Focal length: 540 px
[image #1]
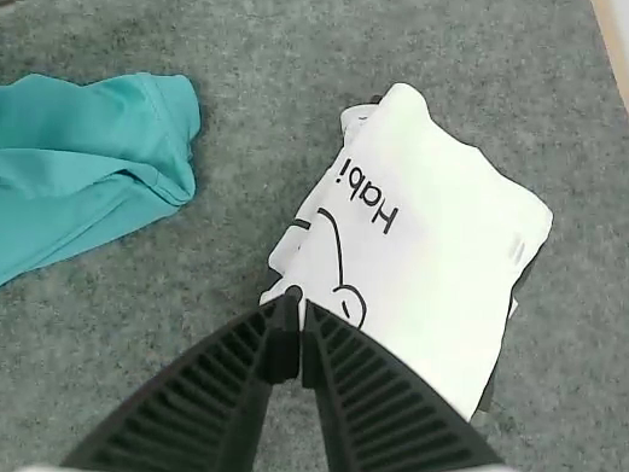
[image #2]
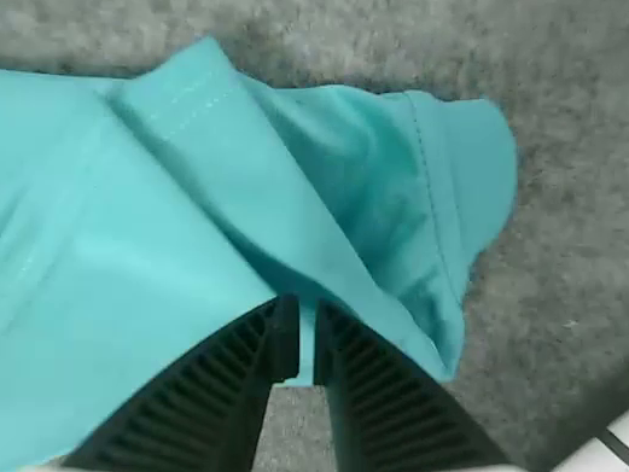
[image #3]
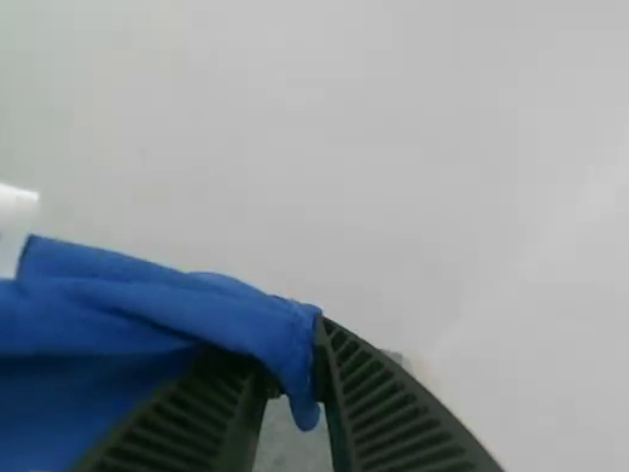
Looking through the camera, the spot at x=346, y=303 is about 0.61 metres away.
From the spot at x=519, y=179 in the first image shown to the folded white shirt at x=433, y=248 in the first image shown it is 0.13 metres.
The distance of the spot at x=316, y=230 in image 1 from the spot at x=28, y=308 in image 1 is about 0.16 metres.
